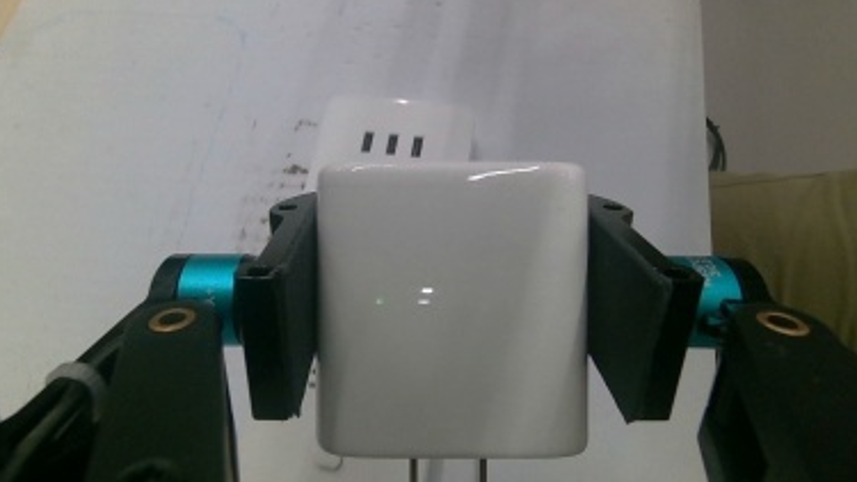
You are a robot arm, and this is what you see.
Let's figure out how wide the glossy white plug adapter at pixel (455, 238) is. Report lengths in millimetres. 49 mm
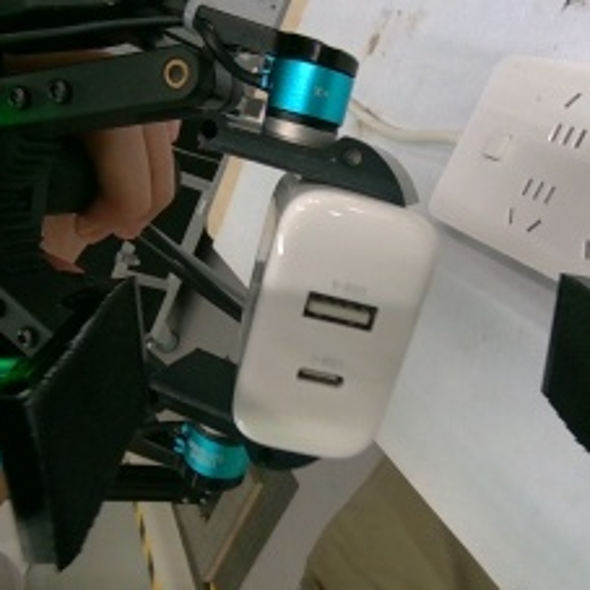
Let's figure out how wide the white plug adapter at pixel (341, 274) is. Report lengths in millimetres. 27 mm
